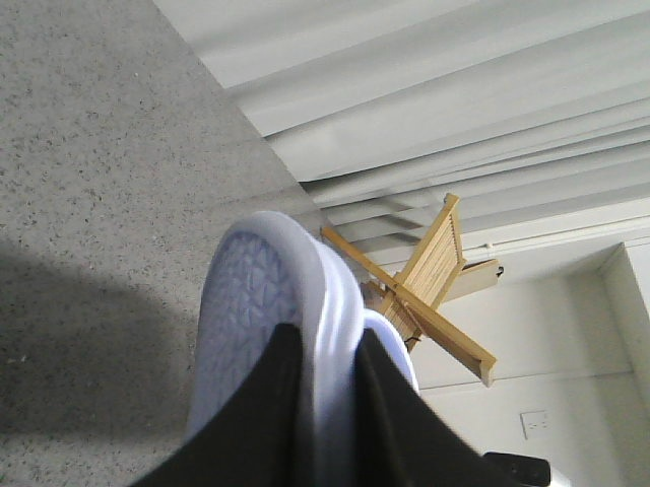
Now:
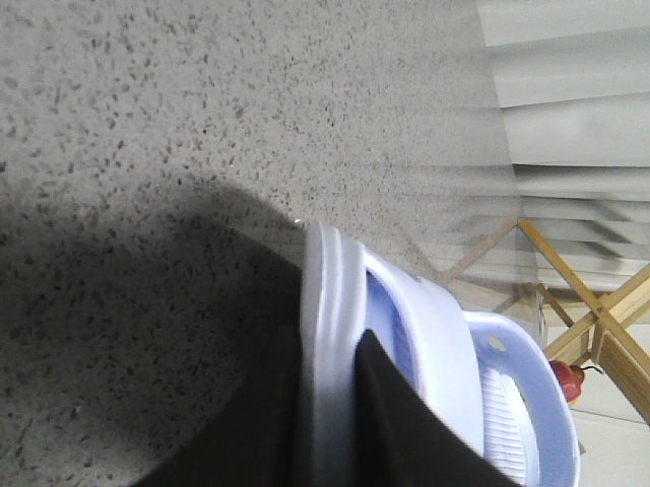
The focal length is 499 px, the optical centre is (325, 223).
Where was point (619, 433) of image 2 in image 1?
[479, 394]
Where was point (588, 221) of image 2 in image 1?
[385, 216]
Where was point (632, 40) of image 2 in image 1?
[332, 65]
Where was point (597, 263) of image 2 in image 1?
[408, 250]
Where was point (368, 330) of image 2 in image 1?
moved
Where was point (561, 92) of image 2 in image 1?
[301, 115]
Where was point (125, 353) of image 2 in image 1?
out of view
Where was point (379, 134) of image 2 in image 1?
[78, 173]
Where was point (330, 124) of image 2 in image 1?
[2, 171]
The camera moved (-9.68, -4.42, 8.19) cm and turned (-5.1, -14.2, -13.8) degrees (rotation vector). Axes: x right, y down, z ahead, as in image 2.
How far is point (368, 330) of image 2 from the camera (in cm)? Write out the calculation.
In image 1: it moved, so can't triangulate
Depth ≈ 11.1 cm
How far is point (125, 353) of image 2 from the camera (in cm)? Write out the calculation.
In image 1: out of view, so can't triangulate
Depth ≈ 13.9 cm
